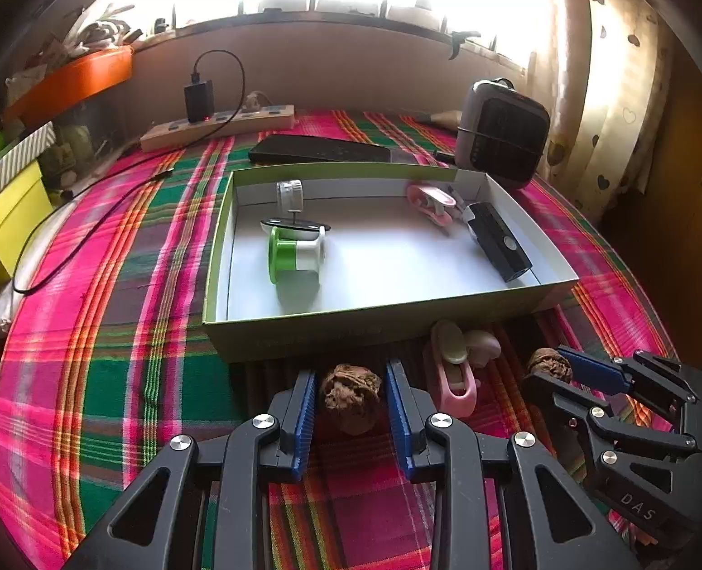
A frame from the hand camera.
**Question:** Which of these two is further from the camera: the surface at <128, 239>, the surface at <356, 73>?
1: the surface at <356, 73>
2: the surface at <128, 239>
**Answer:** 1: the surface at <356, 73>

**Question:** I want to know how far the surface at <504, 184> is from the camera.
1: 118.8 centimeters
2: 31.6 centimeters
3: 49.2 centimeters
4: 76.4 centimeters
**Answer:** 2: 31.6 centimeters

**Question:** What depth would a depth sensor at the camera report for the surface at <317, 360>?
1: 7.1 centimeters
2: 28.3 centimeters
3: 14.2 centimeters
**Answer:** 3: 14.2 centimeters

